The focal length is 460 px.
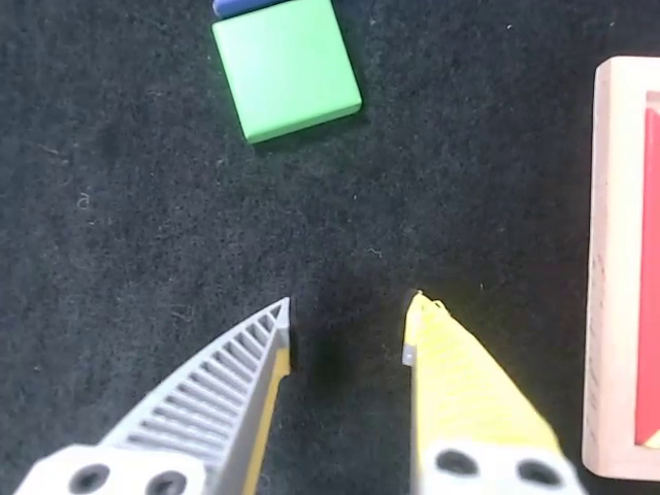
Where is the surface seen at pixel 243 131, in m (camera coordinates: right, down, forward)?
(-0.027, -0.037, 0.149)

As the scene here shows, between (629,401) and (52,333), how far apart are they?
0.19m

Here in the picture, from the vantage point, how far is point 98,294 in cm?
15.7

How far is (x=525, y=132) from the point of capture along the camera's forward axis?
15.5cm

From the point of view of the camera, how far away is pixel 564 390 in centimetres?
14.9

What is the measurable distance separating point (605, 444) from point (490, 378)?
0.07 metres

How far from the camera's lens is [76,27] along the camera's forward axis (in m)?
0.16

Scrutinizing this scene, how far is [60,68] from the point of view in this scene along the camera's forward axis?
16.4 cm

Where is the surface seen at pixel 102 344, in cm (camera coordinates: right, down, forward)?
(-7.5, 3.3, 15.6)

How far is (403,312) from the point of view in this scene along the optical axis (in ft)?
0.50

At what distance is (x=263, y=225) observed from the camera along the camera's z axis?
157 mm

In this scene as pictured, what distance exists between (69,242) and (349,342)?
10.0 cm

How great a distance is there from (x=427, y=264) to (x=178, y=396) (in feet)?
0.29

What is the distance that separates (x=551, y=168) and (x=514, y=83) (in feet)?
0.10

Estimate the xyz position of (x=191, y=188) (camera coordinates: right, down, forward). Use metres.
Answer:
(-0.047, -0.020, 0.158)

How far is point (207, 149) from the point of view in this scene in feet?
0.52

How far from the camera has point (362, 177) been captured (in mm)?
156

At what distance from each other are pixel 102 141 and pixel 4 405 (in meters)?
0.10
